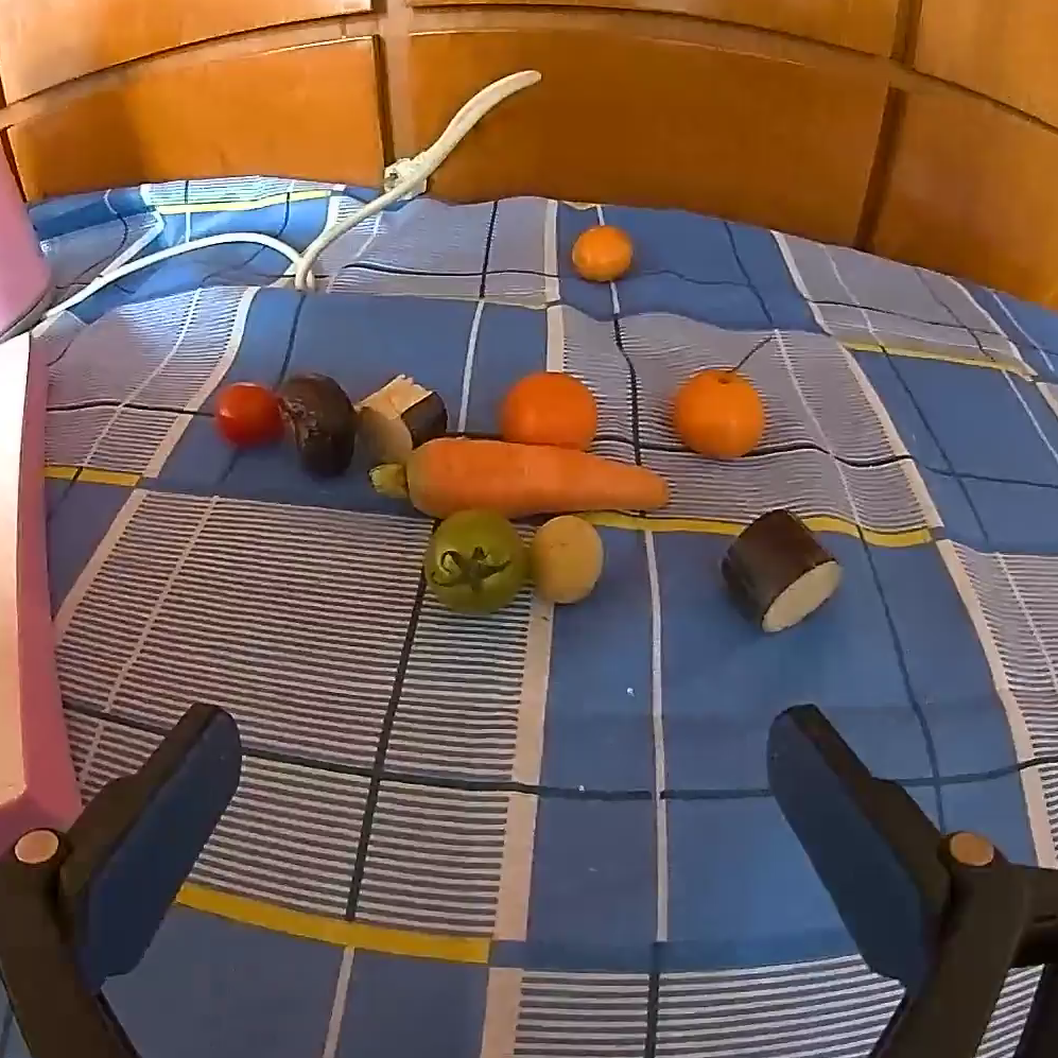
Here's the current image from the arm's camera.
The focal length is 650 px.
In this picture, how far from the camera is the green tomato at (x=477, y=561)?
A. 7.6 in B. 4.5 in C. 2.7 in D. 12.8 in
A. 7.6 in

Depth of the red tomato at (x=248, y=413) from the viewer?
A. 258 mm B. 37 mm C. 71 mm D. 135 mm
A. 258 mm

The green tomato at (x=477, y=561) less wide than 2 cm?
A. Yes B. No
B. No

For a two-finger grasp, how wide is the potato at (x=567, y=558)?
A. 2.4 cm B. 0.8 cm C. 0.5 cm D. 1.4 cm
A. 2.4 cm

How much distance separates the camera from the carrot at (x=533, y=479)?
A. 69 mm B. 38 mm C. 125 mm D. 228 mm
D. 228 mm

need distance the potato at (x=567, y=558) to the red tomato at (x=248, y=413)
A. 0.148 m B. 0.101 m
A. 0.148 m

